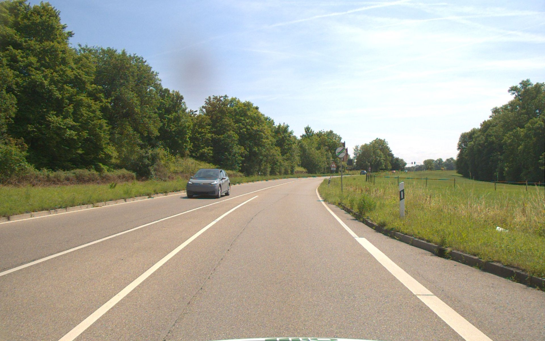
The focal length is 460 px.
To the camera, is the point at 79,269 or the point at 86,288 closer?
the point at 86,288

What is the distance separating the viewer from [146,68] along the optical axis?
3944cm

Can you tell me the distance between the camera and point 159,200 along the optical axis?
22.9 m

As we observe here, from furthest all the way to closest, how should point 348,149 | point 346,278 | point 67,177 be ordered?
1. point 67,177
2. point 348,149
3. point 346,278

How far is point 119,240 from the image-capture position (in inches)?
393

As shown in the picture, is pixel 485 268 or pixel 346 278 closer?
pixel 346 278

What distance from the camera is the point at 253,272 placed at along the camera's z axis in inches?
274

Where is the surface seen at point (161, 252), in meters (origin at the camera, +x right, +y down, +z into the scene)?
(-2.14, 1.51, 8.55)

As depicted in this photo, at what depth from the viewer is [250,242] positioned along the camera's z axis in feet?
32.8

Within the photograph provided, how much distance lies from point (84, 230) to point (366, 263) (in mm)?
7233

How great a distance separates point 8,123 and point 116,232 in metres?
17.5

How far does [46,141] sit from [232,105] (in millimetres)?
44348

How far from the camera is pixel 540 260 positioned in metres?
6.70

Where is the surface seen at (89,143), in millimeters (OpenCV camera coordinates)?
(-13734, -1675, 33592)

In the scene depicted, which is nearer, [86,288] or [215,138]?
[86,288]

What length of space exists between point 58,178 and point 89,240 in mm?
20606

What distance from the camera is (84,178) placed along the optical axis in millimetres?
30640

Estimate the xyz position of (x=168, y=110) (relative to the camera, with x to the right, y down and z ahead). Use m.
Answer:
(-13.03, -6.50, 54.88)

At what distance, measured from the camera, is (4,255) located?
26.4 feet

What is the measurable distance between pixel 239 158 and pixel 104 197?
4837 centimetres

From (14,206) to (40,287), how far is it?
374 inches

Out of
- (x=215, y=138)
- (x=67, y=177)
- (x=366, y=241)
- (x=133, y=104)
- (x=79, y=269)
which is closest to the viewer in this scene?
(x=79, y=269)

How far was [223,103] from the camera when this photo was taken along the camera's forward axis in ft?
230
